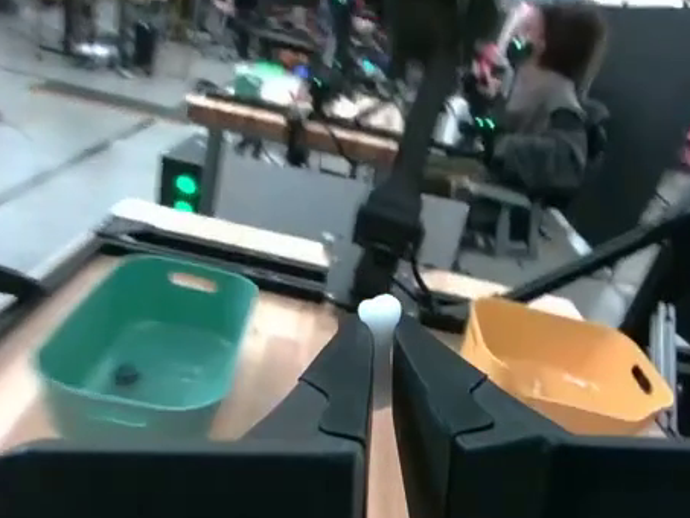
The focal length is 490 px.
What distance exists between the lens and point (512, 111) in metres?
1.91

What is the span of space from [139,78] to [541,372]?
5.97m

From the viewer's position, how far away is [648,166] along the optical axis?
302.7 centimetres

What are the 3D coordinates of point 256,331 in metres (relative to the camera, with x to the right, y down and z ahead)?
(-0.105, 0.086, 0.583)

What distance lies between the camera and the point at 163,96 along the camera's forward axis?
5.11 meters

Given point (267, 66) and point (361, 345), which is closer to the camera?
point (361, 345)

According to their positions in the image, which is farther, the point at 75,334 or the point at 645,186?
the point at 645,186

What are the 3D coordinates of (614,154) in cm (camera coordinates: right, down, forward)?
(181.6, -70.3, 334.0)

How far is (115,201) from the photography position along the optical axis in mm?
2813

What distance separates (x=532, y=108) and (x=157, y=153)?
2.80m

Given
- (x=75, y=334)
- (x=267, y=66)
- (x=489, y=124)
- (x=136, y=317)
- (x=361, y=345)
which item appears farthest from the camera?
(x=267, y=66)

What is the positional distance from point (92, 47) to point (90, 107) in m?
1.57

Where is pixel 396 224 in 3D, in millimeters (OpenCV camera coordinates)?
(63, -42, 610)

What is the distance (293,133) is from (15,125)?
296.7 centimetres

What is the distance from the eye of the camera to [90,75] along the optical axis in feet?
17.11

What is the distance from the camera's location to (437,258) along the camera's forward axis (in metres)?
1.73

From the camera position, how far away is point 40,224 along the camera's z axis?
7.921 ft

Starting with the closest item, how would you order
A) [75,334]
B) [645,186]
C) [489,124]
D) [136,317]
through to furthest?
1. [75,334]
2. [136,317]
3. [489,124]
4. [645,186]

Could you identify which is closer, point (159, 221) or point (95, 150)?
point (159, 221)

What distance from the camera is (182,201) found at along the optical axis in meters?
2.21

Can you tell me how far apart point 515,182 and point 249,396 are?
1.72m

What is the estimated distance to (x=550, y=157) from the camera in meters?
1.90

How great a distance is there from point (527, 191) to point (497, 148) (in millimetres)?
226
